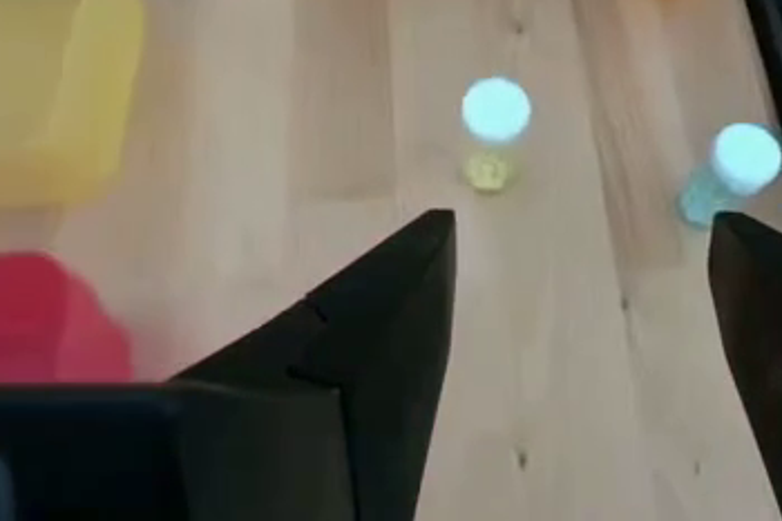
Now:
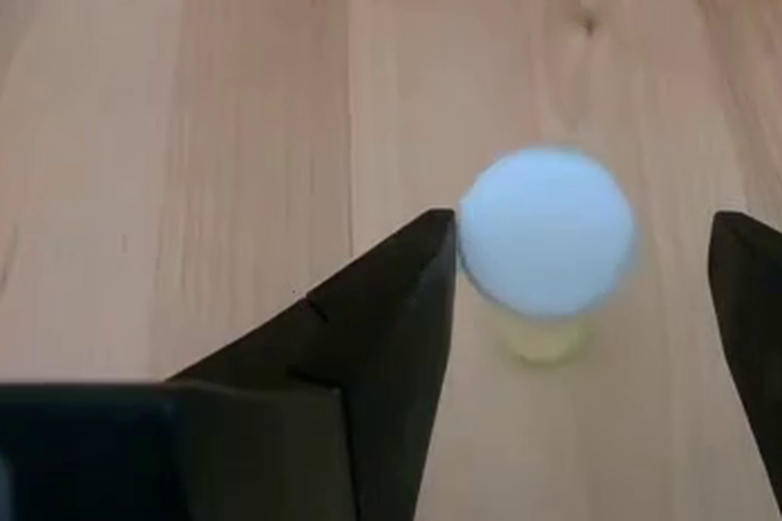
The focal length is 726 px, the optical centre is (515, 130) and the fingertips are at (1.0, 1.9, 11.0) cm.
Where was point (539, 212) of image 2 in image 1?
[494, 103]
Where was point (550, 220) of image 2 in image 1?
[498, 106]
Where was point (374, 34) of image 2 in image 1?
[403, 30]
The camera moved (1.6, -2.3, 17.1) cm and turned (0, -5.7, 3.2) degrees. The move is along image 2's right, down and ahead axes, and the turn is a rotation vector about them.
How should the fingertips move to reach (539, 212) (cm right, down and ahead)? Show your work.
In image 1: (494, 103)
Lens distortion: small
Corrected for the turn = (494, 103) rotated by (0, 5.7, -3.2) degrees = (565, 102)
Parallax in y = 102 - 212 = -110 px
Pixels from centre = 102 - 130 = -28 px
Depth = (focal length * move down - pixels from centre * move ahead) / parallax = (726 * (-2.3) - (-28) * 17.1) / (-110) = (-1669.8 - (-478.8)) / (-110) = -1191 / (-110) = 10.8 cm
Right of the camera = (x - centre x) * depth / focal length = (539 - 515) * 10.8 / 726 = 0.4 cm
Down from the camera = (y - centre y) * depth / focal length = (212 - 130) * 10.8 / 726 = 1.2 cm
Offset = (right, down, depth) - fingertips = (0.4, 1.2, 10.8) - (1.0, 1.9, 11.0) = (-0.6, -0.7, -0.2) cm
Between the fingers? yes
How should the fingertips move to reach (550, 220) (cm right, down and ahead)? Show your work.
In image 1: (498, 106)
Lens distortion: small
Corrected for the turn = (498, 106) rotated by (0, 5.7, -3.2) degrees = (569, 105)
Parallax in y = 105 - 220 = -115 px
Pixels from centre = 105 - 130 = -25 px
Depth = (focal length * move down - pixels from centre * move ahead) / parallax = (726 * (-2.3) - (-25) * 17.1) / (-115) = (-1669.8 - (-427.5)) / (-115) = -1242.3 / (-115) = 10.8 cm
Right of the camera = (x - centre x) * depth / focal length = (550 - 515) * 10.8 / 726 = 0.5 cm
Down from the camera = (y - centre y) * depth / focal length = (220 - 130) * 10.8 / 726 = 1.3 cm
Offset = (right, down, depth) - fingertips = (0.5, 1.3, 10.8) - (1.0, 1.9, 11.0) = (-0.5, -0.6, -0.2) cm
Between the fingers? yes
